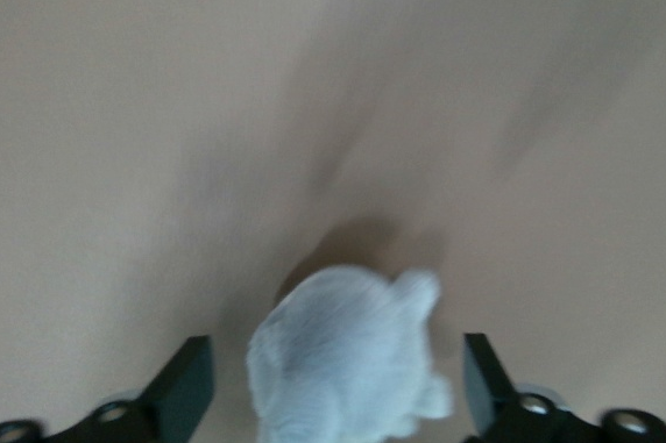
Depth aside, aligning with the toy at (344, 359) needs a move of 0.1 inches to the right and 0.3 inches down.
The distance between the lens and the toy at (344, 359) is 6.7 inches.
